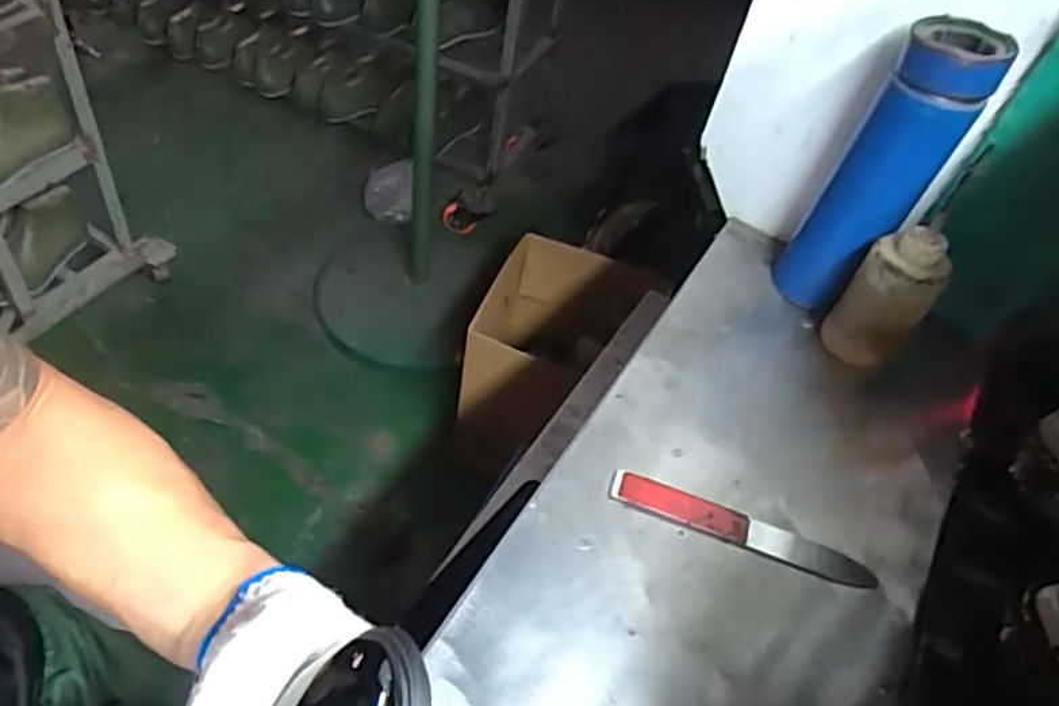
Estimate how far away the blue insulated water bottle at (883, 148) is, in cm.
57.2
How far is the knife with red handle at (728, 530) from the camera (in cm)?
48.9
